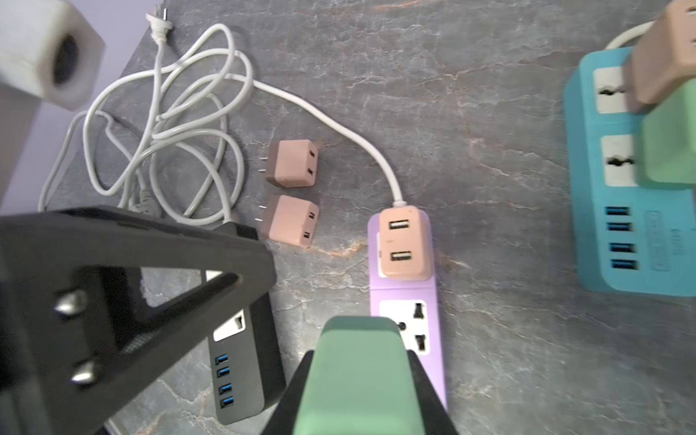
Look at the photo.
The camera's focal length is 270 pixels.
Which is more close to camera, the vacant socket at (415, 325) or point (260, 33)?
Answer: Looks like the vacant socket at (415, 325).
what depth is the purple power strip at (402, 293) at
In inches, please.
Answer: I'd estimate 8 in.
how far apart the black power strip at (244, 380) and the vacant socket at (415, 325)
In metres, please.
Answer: It's about 0.15 m.
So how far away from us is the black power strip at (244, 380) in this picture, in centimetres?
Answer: It's roughly 23 cm from the lens.
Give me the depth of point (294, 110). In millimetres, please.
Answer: 314 mm from the camera.
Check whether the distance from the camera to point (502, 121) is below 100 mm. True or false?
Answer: False
